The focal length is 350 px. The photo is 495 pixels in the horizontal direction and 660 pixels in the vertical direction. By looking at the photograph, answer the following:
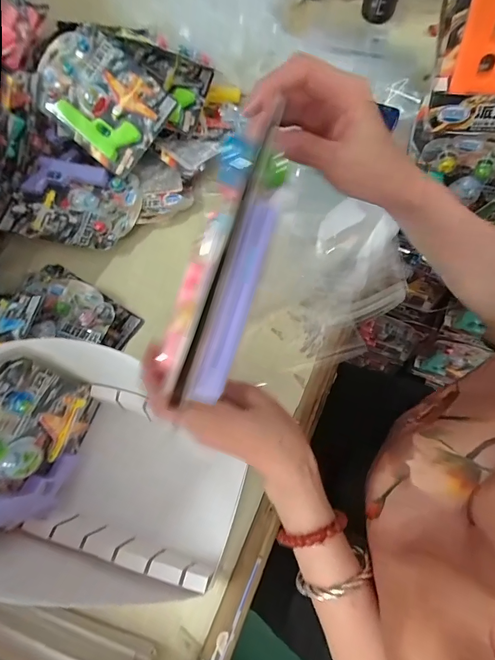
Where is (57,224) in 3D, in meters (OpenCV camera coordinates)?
(-0.282, -0.157, 0.520)

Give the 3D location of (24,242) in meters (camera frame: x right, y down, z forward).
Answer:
(-0.336, -0.132, 0.529)

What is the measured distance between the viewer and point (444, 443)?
0.242 meters

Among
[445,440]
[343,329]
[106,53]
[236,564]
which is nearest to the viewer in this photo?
[445,440]

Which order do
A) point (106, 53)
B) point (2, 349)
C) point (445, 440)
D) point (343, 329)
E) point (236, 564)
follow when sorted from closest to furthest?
point (445, 440)
point (2, 349)
point (236, 564)
point (343, 329)
point (106, 53)

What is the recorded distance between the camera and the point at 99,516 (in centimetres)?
38.4

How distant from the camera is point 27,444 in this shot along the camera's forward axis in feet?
1.047

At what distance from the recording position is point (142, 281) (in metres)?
0.530

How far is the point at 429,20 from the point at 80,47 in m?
0.685

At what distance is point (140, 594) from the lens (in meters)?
0.304

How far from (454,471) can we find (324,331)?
0.248 meters

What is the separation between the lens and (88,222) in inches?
20.48

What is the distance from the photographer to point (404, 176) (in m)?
0.252

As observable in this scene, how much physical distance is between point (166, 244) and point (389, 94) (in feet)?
1.476

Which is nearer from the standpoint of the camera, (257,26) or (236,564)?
(236,564)

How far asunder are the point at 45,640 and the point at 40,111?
655 millimetres

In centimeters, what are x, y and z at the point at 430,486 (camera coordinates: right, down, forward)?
(13.4, 11.5, 25.7)

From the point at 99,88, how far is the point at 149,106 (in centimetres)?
7.9

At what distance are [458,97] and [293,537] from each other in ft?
1.438

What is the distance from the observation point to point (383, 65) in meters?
0.584

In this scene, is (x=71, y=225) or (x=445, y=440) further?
(x=71, y=225)

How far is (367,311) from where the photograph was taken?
43.8cm

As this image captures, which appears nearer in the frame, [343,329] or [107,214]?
[343,329]
